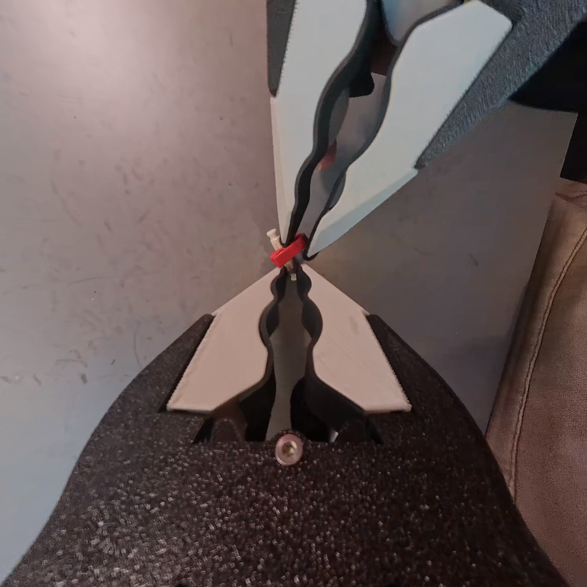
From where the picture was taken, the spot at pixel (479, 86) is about 76 mm away.
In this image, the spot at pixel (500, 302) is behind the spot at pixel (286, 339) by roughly 29 mm.
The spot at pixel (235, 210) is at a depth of 151 mm.
